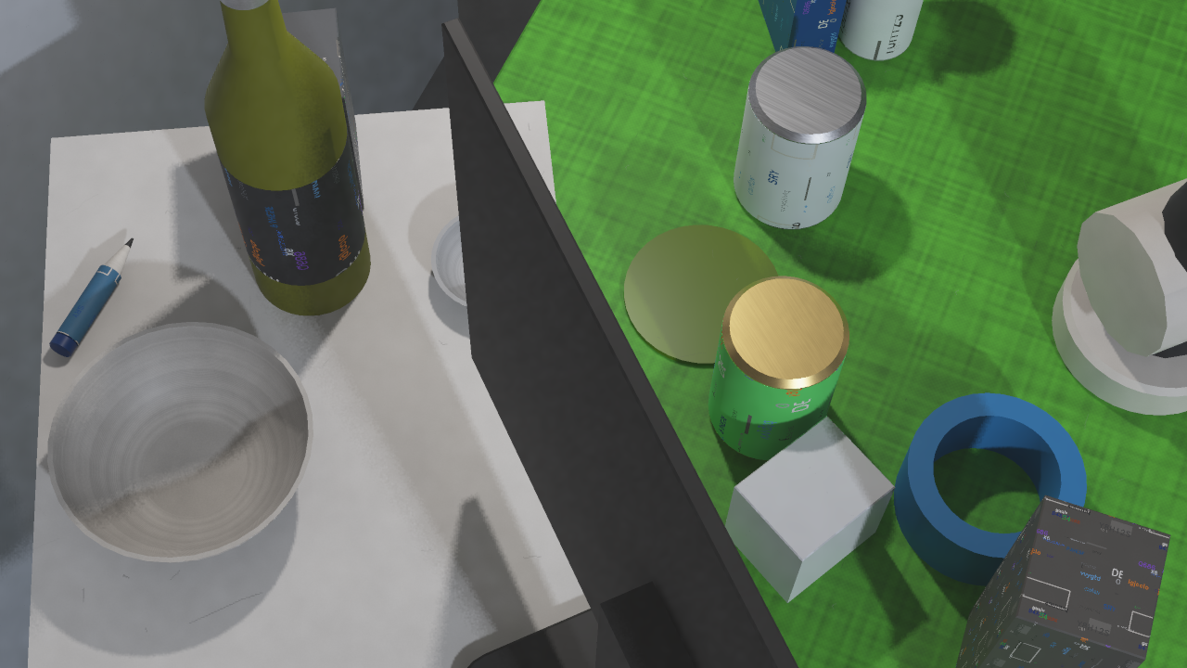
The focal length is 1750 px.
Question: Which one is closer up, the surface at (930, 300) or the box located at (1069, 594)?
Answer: box located at (1069, 594)

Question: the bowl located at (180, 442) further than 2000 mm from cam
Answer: Nope.

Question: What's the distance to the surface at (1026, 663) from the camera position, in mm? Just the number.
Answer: 903

